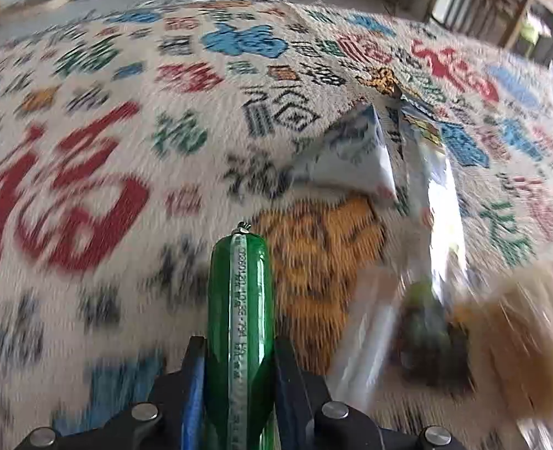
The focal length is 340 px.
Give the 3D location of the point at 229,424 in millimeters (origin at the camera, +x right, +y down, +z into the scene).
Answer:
(-12, 57, 85)

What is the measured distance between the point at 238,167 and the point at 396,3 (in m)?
2.533

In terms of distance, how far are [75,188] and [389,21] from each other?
41.8 centimetres

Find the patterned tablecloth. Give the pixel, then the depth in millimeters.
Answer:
(57, 189), 156 millimeters

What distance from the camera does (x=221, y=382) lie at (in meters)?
0.093

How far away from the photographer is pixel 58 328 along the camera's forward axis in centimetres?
11.8

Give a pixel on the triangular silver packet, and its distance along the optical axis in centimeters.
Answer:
[350,156], 16.2 centimeters

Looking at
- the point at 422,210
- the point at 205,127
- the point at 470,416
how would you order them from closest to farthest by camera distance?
the point at 470,416
the point at 422,210
the point at 205,127

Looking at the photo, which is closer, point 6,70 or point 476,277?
point 476,277

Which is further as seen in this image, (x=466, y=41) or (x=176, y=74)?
(x=466, y=41)

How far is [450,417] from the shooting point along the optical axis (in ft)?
0.401

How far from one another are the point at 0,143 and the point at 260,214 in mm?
186

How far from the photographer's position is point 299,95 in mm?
229

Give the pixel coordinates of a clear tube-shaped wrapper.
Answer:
[372, 344]

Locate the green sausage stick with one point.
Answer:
[239, 328]

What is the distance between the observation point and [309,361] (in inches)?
5.10

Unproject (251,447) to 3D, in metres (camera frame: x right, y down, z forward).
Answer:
(-0.006, 0.063, 0.082)

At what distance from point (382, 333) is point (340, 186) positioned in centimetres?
8.2

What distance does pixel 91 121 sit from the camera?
0.189m

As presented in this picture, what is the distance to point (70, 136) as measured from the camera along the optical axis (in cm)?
17.9

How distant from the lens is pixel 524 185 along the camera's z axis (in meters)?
0.227
